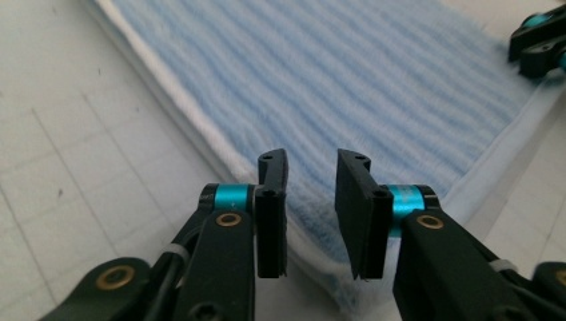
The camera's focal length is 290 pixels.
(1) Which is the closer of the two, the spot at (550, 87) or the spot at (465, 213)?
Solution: The spot at (465, 213)
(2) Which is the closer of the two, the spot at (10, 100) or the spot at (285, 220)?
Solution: The spot at (285, 220)
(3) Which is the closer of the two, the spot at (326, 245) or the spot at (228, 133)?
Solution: The spot at (326, 245)
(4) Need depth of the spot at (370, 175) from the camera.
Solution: 8.3cm
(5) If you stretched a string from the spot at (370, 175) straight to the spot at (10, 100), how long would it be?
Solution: 15.1cm
